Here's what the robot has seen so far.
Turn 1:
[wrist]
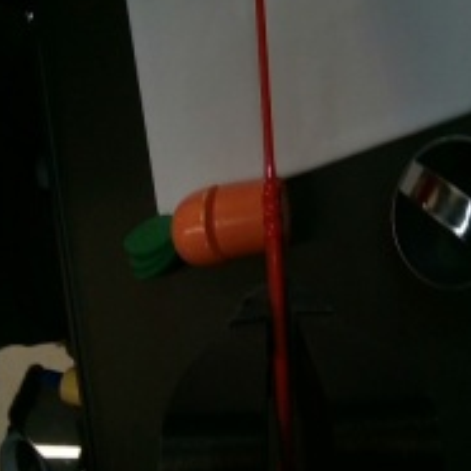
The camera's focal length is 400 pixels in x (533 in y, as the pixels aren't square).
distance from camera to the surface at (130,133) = 315 millimeters.
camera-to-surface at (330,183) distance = 242 millimeters.
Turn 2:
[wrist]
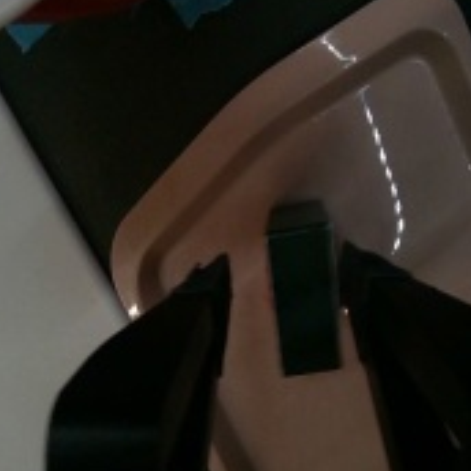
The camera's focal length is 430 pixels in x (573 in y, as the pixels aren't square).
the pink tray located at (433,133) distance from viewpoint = 156 millimeters.
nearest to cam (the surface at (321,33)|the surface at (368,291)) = The surface at (368,291).
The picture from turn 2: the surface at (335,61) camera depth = 148 millimeters.
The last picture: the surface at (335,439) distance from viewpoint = 183 millimeters.
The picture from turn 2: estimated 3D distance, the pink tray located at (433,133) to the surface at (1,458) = 211 millimeters.
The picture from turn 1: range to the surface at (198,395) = 78 millimeters.
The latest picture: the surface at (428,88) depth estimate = 154 millimeters.
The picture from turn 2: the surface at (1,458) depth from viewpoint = 198 millimeters.
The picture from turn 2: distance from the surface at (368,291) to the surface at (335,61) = 66 millimeters.
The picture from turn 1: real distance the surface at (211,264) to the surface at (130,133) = 113 millimeters.
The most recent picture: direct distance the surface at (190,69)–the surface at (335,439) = 130 millimeters.
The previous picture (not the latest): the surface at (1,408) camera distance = 1573 millimeters.
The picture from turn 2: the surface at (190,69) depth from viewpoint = 162 millimeters.
